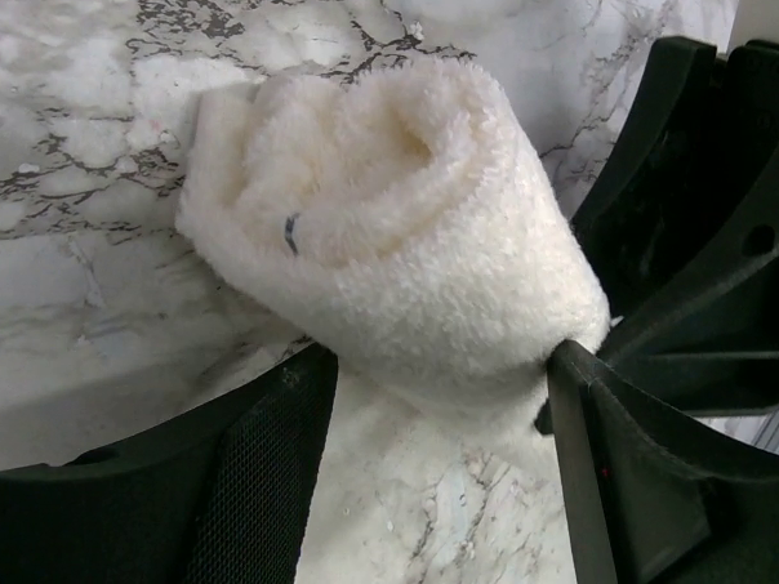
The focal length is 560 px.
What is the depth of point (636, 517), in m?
0.078
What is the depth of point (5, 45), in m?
0.108
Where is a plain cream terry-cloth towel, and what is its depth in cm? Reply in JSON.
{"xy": [369, 213], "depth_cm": 11.5}
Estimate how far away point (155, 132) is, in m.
0.130
